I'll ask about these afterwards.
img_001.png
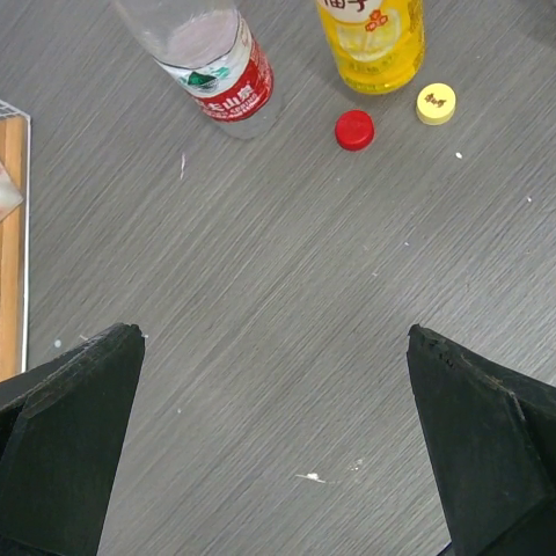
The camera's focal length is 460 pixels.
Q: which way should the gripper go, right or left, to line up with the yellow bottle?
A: right
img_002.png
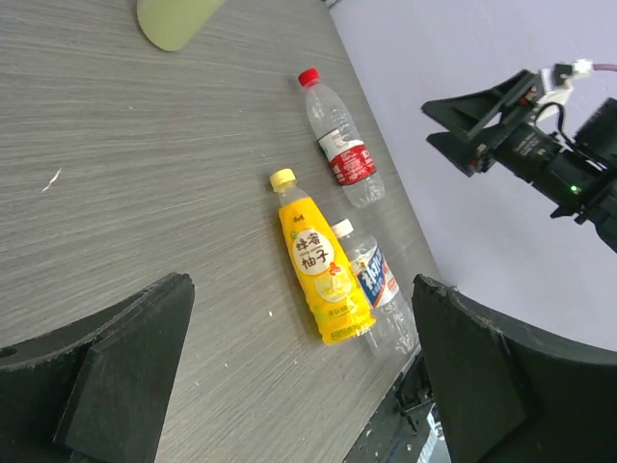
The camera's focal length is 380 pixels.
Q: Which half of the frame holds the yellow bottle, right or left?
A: left
